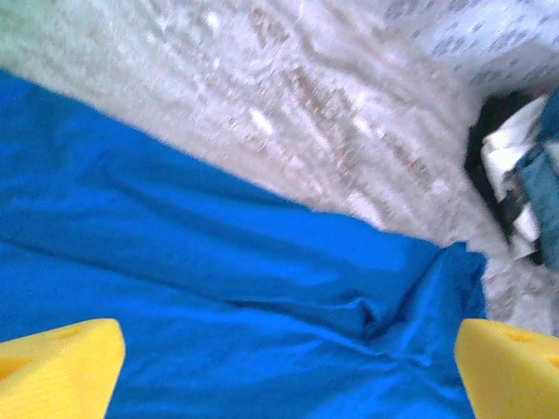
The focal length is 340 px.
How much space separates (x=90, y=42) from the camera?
27.2 centimetres

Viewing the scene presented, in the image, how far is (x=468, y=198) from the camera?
562 mm

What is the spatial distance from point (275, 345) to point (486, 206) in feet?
1.557

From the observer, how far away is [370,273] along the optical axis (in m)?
0.394

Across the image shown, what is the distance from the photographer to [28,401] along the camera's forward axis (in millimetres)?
62

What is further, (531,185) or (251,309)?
(531,185)

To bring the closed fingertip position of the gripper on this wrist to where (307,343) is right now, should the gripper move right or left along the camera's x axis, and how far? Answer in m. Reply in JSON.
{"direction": "right", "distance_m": 0.022}

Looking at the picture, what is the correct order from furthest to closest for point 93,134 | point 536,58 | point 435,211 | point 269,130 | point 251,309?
point 536,58 > point 435,211 > point 269,130 > point 251,309 > point 93,134

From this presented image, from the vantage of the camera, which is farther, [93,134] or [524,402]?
[93,134]

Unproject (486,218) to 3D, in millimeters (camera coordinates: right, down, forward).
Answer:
(349, 15, 584)

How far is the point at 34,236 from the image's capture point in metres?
0.228

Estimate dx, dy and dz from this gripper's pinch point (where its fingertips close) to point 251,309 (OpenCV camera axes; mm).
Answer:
(-30, 53, 209)

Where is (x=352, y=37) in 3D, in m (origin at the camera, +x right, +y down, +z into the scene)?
(0.094, -0.237, 0.466)

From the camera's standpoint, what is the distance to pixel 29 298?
0.220 m

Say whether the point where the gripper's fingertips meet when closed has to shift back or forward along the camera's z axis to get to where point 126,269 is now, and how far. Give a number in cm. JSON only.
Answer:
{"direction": "forward", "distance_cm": 16.2}

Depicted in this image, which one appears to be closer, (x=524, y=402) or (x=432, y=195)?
(x=524, y=402)

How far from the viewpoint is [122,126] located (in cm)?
26.8

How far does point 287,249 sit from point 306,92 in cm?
18.5

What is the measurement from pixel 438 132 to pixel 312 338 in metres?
0.396

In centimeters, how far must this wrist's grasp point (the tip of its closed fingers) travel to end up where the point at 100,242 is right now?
20.7

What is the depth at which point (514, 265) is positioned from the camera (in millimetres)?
609

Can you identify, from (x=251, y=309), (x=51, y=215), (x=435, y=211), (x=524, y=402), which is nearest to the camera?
(x=524, y=402)

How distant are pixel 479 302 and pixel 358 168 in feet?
0.884

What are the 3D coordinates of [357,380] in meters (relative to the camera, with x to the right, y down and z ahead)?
(0.075, 0.173, 0.346)

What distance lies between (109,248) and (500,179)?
1.814ft

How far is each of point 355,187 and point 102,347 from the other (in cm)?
36.0

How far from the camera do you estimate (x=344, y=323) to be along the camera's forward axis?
0.361m
